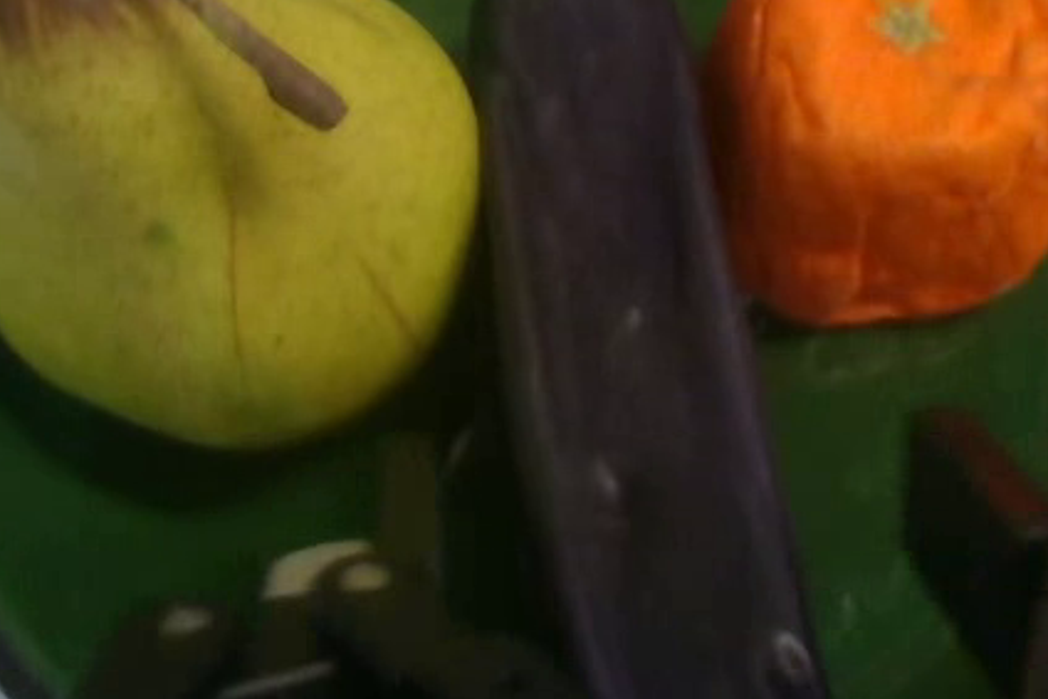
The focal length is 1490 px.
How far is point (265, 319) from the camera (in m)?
0.197
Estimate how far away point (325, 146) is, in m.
0.192
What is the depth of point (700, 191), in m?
0.217
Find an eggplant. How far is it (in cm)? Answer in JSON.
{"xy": [624, 344], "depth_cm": 20.3}
